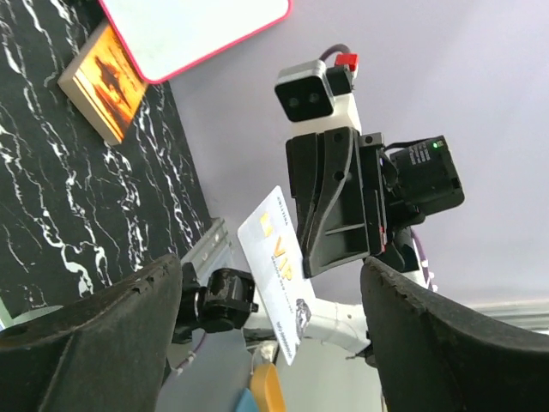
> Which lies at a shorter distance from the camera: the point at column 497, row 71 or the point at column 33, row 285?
The point at column 33, row 285 is nearer the lens.
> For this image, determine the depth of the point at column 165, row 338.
Somewhere near 11.9 centimeters.
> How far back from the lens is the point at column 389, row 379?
Close to 10.2 centimeters.
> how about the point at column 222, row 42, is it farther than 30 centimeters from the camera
Yes.
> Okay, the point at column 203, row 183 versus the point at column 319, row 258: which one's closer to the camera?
It looks like the point at column 319, row 258 is nearer.
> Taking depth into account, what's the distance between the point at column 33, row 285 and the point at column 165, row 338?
It's about 34.1 centimeters.
